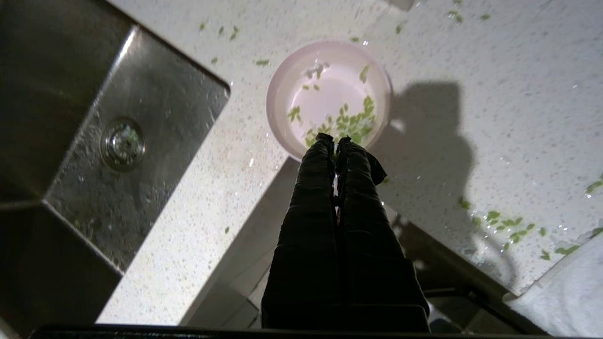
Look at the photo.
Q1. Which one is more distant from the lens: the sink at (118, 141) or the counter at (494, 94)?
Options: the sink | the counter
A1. the sink

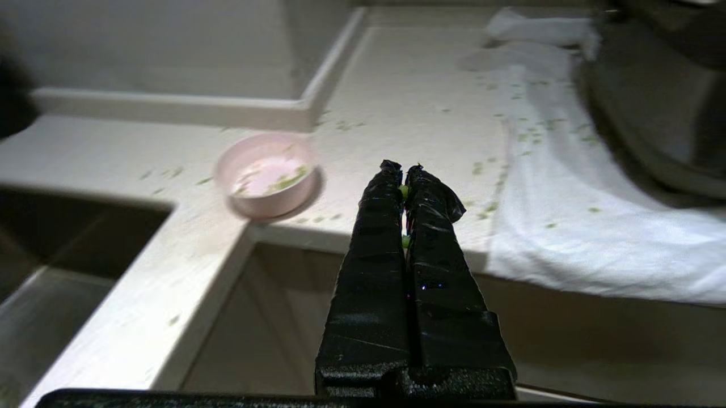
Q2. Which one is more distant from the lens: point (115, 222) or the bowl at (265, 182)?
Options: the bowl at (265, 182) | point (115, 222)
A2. point (115, 222)

